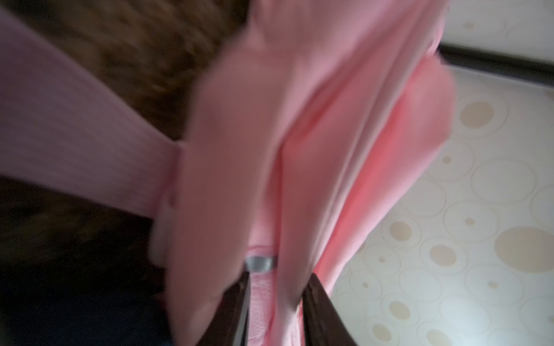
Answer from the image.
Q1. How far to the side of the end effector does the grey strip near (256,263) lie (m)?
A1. Left 0.009m.

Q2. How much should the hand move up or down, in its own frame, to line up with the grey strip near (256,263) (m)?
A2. Up 0.009m.

